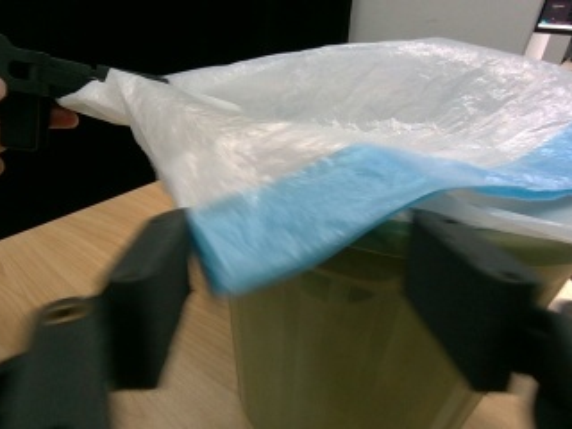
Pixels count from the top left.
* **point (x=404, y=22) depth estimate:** 1702 millimetres
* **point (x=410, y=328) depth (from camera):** 158 millimetres
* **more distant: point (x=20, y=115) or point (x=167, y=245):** point (x=20, y=115)
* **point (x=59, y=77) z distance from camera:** 192 millimetres
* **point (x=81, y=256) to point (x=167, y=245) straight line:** 394 millimetres
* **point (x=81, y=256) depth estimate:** 414 millimetres
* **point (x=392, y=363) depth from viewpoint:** 171 millimetres
